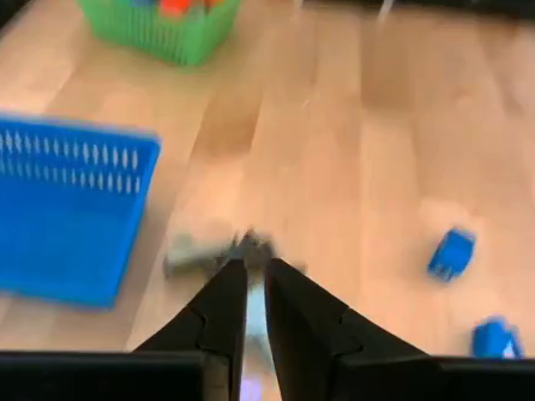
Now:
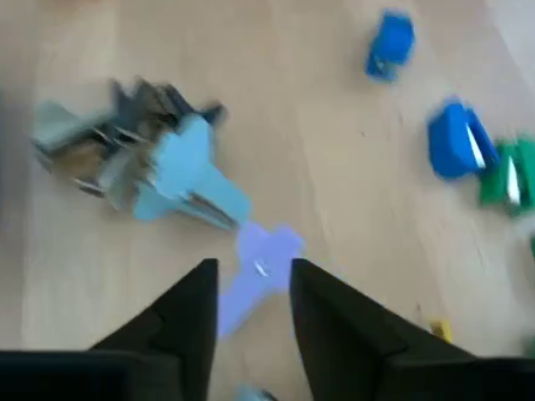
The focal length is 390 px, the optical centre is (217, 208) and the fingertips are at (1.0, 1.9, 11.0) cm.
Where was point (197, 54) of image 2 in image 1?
[298, 221]
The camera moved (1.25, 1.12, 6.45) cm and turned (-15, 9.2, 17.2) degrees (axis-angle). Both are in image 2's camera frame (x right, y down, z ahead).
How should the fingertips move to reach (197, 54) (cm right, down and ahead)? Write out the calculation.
Same point in image 1: (298, 221)
Lens distortion: small
With the camera's turn undone = (298, 221) rotated by (15, -9.2, -17.2) degrees = (221, 104)
Disparity in y = 104 - 54 = 50 px
Pixels from centre = 104 - 208 = -104 px
Depth = (focal length · move down - pixels from centre · move ahead) / disparity = (390 · 1.12 - (-104) · 6.45) / 50 = (436.8 - (-670.8)) / 50 = 1107.6 / 50 = 22.2 cm
Right of the camera = (x - centre x) · depth / focal length = (197 - 217) · 22.2 / 390 = -1.1 cm
Down from the camera = (y - centre y) · depth / focal length = (54 - 208) · 22.2 / 390 = -8.8 cm
From the fingertips = (right, down, depth) - fingertips = (-1.1, -8.8, 22.2) - (1.0, 1.9, 11.0) = (-2.1, -10.7, 11.2) cm
Would closing now pinch that exact spot? no
